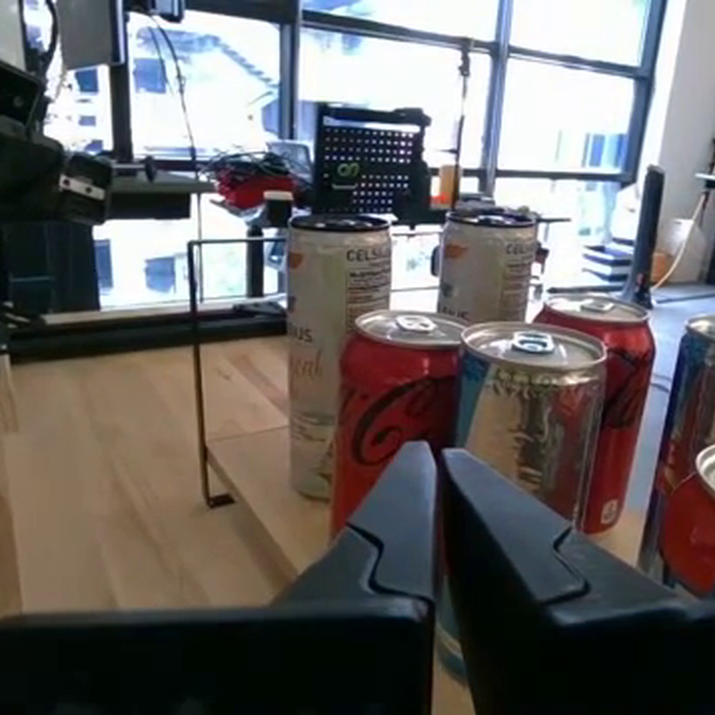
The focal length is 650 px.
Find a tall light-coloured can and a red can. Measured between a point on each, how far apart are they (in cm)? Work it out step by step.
Tall light-coloured can: pixel (490, 238), depth ≈ 37.4 cm
Red can: pixel (398, 410), depth ≈ 25.8 cm
Difference across the image ≈ 10.6 cm
Depth difference = 37.4 − 25.8 = 11.6 cm
Straight-line distance = √(difference across the image² + depth difference²) = √(10.6² + 11.6²) = 15.7 cm
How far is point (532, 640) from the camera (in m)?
0.061
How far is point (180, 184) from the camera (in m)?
1.134
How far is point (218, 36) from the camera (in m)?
3.428
